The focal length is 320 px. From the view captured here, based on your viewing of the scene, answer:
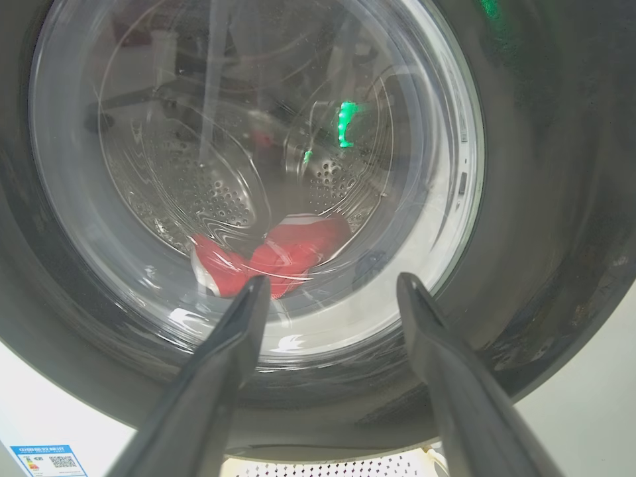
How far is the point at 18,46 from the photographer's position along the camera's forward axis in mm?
210

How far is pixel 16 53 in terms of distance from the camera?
212 millimetres

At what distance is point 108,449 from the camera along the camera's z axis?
387 millimetres

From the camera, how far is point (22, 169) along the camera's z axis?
0.244 metres

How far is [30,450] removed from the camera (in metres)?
0.380

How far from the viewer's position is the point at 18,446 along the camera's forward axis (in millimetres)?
375
